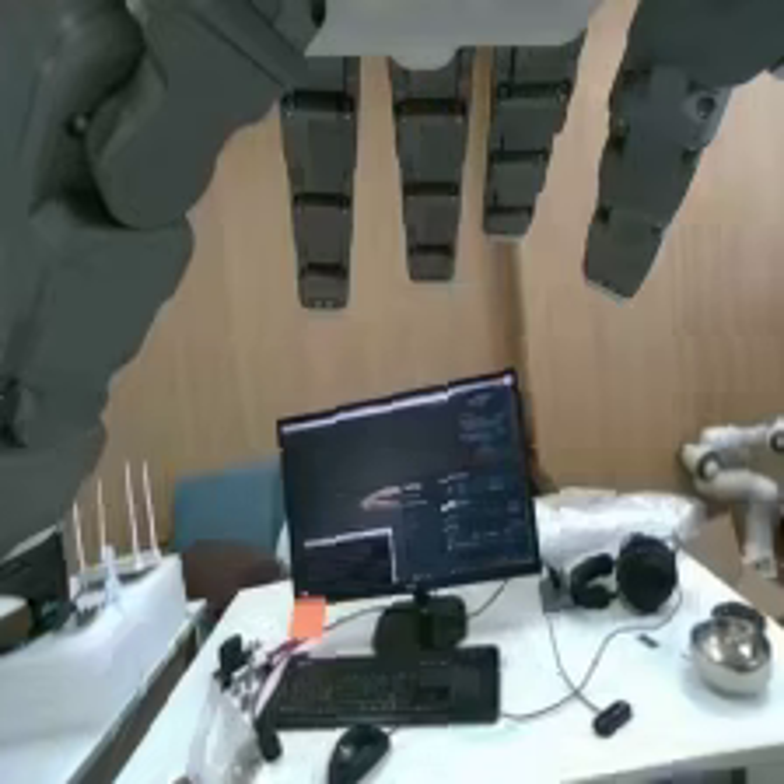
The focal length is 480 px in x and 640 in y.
Give me a length estimate for the monitor at column 425, row 488.
Probably 52.0 cm.
Depth to the monitor at column 425, row 488, please.
The camera is 103.5 cm from the monitor at column 425, row 488.
